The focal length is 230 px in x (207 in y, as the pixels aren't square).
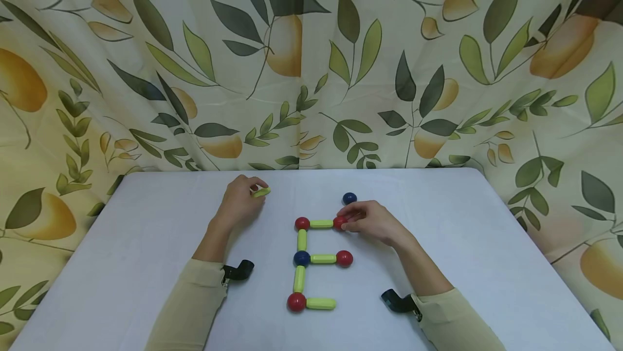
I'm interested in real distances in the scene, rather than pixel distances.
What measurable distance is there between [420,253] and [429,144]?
1.076 ft

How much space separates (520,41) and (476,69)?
0.066 m

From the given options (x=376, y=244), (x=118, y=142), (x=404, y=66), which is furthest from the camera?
(x=118, y=142)

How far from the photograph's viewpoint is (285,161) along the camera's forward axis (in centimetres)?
64.8

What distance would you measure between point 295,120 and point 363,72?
0.185m

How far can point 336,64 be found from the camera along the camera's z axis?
1.430 ft

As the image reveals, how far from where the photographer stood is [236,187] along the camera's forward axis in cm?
49.9

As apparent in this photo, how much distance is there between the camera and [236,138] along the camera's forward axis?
1.858ft

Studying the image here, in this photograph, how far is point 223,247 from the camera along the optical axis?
0.429 metres

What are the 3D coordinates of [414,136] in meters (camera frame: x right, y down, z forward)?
(0.285, -0.110, 0.588)

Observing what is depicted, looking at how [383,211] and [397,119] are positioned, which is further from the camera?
[397,119]

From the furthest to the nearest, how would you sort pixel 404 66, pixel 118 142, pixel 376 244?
pixel 118 142
pixel 376 244
pixel 404 66

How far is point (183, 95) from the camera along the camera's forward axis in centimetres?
46.4

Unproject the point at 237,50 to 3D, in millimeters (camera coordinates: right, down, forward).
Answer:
(-109, -239, 401)

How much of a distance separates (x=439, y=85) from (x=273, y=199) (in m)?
0.462

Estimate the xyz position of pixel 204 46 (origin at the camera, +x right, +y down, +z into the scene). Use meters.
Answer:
(-0.163, -0.242, 0.393)

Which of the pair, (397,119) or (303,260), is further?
(397,119)

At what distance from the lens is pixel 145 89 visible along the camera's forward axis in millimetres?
475

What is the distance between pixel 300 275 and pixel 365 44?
0.481 meters

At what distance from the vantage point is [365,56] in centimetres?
42.6

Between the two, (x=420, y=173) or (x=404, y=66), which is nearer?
(x=404, y=66)

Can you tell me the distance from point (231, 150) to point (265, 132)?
0.112 metres

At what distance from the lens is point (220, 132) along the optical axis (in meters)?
0.545
